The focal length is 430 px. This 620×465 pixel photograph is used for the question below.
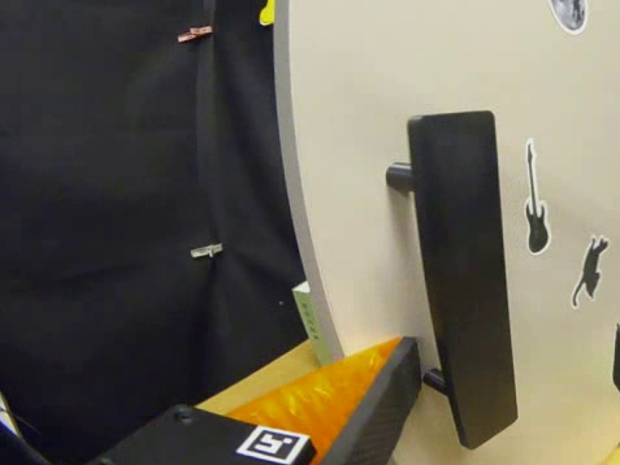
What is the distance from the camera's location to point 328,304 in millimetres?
139

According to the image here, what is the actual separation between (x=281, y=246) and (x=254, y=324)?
28.4cm

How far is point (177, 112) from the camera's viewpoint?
1.055m

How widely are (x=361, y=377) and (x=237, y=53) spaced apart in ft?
3.509

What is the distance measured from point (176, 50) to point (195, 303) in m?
0.741

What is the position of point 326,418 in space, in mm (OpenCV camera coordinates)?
(-1, 58, 109)

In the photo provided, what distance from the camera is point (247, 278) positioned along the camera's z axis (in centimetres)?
116.9

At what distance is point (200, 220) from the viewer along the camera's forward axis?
1.125 metres

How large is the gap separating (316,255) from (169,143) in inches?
40.21

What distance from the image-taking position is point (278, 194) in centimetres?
105.5

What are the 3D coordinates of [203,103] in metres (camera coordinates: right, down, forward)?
(-0.311, -0.362, 1.084)

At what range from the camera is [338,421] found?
10.8 cm

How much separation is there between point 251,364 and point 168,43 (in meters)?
1.004

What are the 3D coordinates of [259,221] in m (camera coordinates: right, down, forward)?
(-0.134, -0.028, 1.113)

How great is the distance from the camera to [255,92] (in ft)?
3.322

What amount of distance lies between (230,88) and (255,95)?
3.68 inches

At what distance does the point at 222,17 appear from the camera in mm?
1025

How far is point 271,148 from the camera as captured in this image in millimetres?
1029
